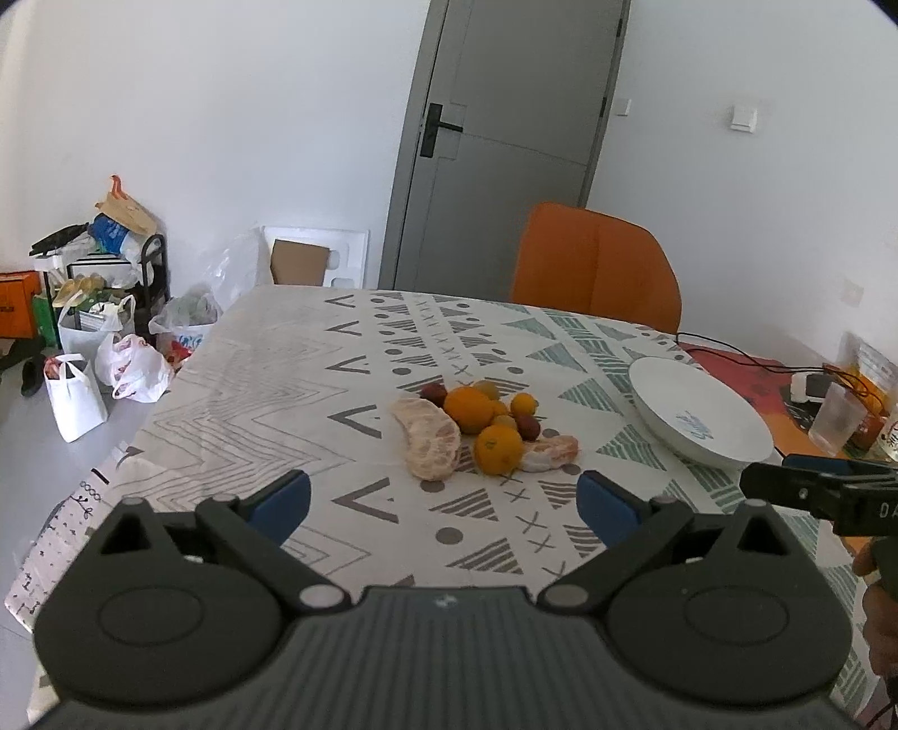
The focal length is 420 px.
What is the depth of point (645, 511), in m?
0.095
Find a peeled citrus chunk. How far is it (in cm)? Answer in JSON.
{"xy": [430, 444], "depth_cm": 31.8}
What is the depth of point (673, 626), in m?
0.047
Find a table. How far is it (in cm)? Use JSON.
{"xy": [270, 393], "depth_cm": 34.8}
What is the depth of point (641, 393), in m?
0.439
